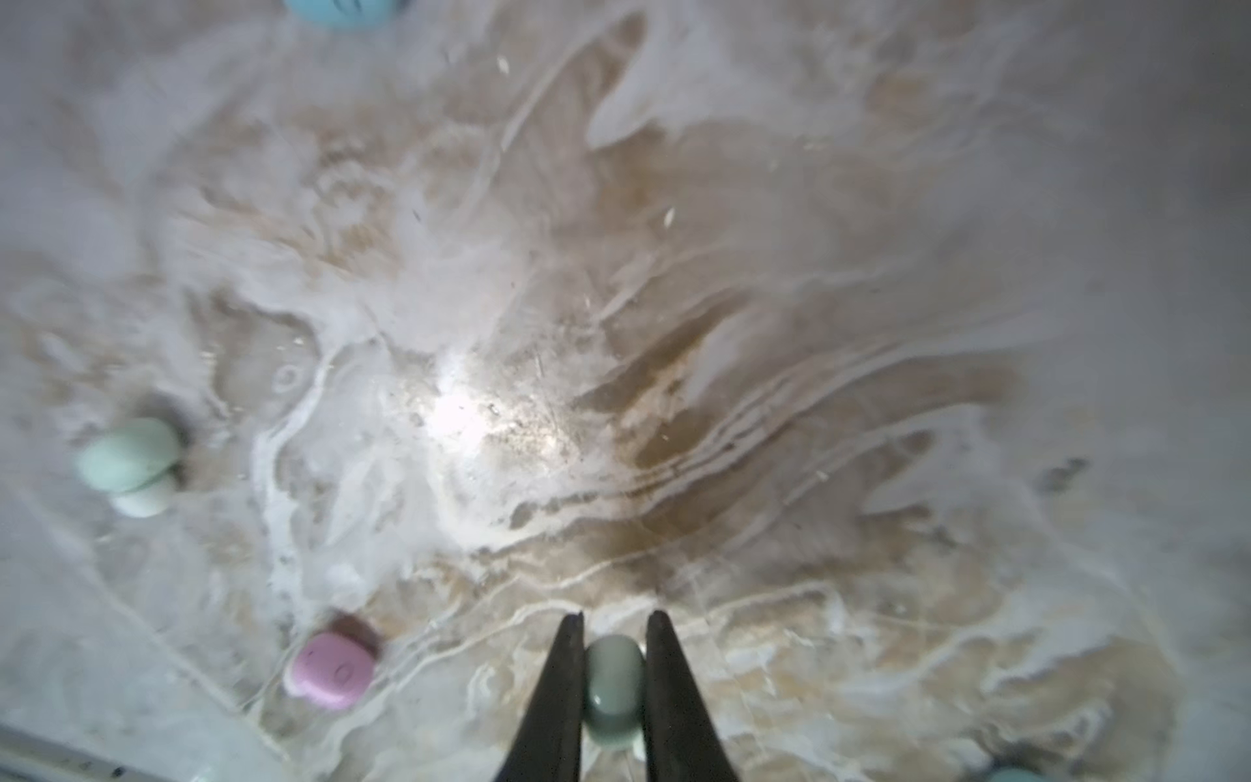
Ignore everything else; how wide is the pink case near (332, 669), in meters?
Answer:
0.021 m
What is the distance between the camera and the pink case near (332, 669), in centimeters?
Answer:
12.3 cm
